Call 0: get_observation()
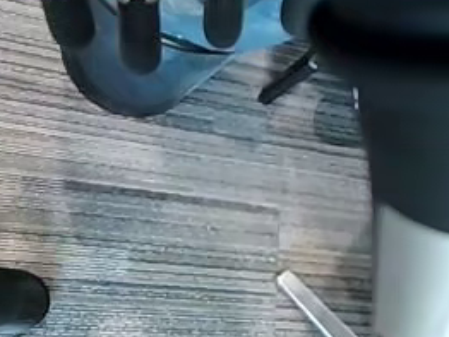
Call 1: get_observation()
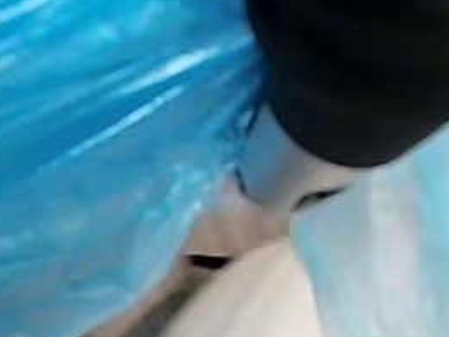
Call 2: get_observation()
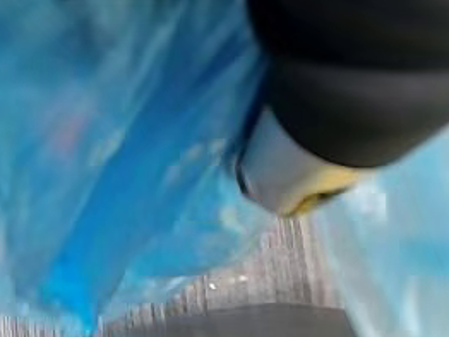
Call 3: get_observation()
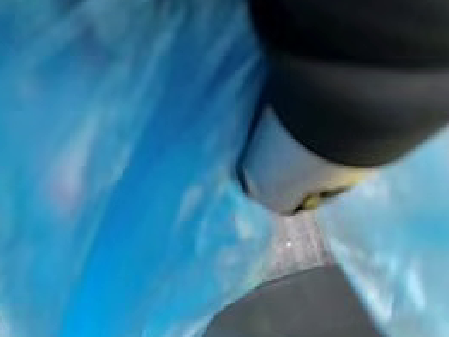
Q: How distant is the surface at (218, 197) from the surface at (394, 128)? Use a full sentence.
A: In the real scene, the surface at (394, 128) and the surface at (218, 197) are separated by 5.7 cm, point to point.
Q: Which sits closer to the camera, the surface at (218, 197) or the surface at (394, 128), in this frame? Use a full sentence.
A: Measured from the camera, the closer of the surface at (218, 197) and the surface at (394, 128) is the surface at (394, 128).
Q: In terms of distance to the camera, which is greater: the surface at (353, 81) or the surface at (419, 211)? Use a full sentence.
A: Of the pair the surface at (353, 81) and the surface at (419, 211), the one farther out is the surface at (419, 211).
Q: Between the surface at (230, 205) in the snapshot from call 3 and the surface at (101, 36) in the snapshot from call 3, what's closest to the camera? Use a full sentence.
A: Looking at the surface at (230, 205) in the snapshot from call 3 and the surface at (101, 36) in the snapshot from call 3, what sits nearer the lens is the surface at (101, 36) in the snapshot from call 3.
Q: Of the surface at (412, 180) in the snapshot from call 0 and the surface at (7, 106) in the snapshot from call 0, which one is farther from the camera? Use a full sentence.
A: Between the surface at (7, 106) in the snapshot from call 0 and the surface at (412, 180) in the snapshot from call 0, the greater distance from the camera belongs to the surface at (7, 106) in the snapshot from call 0.
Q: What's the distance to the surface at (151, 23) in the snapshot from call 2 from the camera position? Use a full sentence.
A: The estimated depth of the surface at (151, 23) in the snapshot from call 2 from the camera is 9.5 cm.
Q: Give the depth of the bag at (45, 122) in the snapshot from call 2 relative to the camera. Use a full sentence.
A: Looking through the camera, the bag at (45, 122) in the snapshot from call 2 is about 10.5 cm away.
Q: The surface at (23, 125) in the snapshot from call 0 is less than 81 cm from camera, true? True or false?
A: true
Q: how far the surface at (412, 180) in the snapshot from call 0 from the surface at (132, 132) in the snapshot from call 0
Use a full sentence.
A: In the real scene, the surface at (412, 180) in the snapshot from call 0 and the surface at (132, 132) in the snapshot from call 0 are separated by 55.7 cm, point to point.
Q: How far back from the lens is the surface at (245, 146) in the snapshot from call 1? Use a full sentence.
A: The depth of the surface at (245, 146) in the snapshot from call 1 is 10.2 cm.
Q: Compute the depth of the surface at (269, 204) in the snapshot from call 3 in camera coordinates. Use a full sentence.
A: Seen from the camera, the surface at (269, 204) in the snapshot from call 3 lies at a depth of 11.8 cm.
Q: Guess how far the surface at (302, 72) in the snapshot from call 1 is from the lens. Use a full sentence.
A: Relative to the camera, the surface at (302, 72) in the snapshot from call 1 sits at a depth of 7.8 cm.
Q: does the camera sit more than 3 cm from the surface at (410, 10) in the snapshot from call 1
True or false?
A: true
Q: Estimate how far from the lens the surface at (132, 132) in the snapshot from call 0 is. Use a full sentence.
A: The surface at (132, 132) in the snapshot from call 0 appears at a camera distance of 60.3 cm.
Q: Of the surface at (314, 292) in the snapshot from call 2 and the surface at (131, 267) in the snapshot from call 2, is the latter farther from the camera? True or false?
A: false
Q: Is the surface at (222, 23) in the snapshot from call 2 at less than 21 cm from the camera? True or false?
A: true
